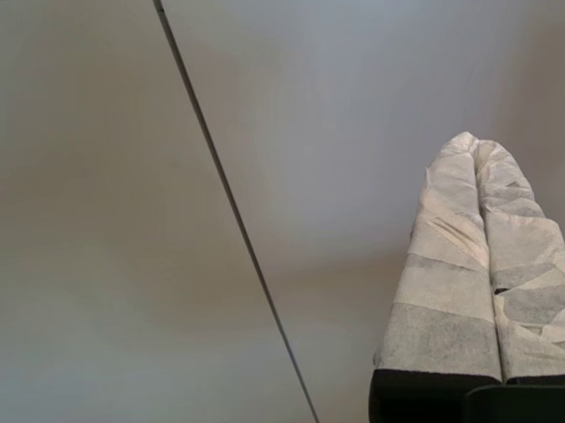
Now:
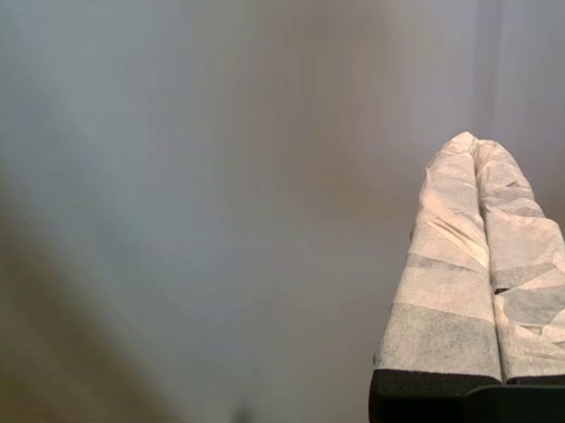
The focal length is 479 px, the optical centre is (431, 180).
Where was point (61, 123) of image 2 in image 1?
out of view
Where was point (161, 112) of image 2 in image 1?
out of view
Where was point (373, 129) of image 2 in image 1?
[38, 254]
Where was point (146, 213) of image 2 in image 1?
out of view
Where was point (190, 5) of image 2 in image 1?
out of view
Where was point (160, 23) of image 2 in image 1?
out of view
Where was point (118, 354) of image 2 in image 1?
out of view
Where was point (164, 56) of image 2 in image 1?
out of view
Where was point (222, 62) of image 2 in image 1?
out of view
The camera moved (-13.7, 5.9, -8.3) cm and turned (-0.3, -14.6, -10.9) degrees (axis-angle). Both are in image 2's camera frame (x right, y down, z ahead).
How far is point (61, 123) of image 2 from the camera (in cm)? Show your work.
Same point in image 1: out of view, so can't triangulate
Depth by eye ≈ 48.9 cm
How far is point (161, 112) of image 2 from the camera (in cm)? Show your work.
Same point in image 1: out of view, so can't triangulate
Depth by eye ≈ 48.7 cm
